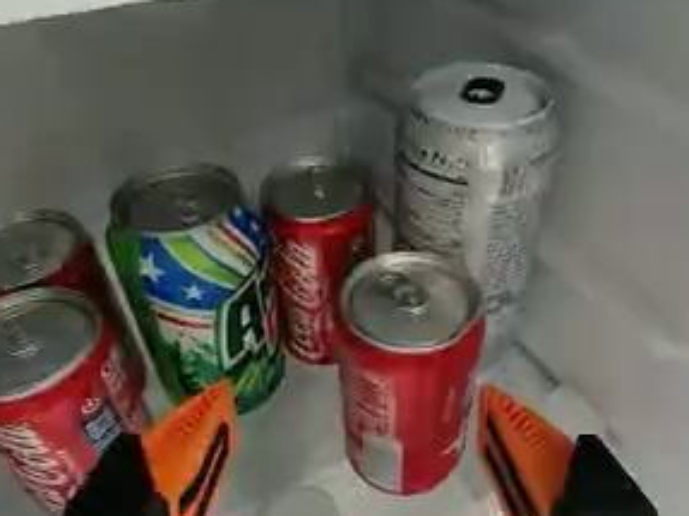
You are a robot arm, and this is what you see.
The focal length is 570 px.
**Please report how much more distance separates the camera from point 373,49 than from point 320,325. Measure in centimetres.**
6.5 cm

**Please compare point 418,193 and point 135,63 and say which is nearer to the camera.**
point 418,193

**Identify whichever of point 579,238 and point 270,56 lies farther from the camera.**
point 270,56

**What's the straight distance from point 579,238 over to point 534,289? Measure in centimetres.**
4.6 cm

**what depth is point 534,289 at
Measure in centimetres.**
29.3 cm

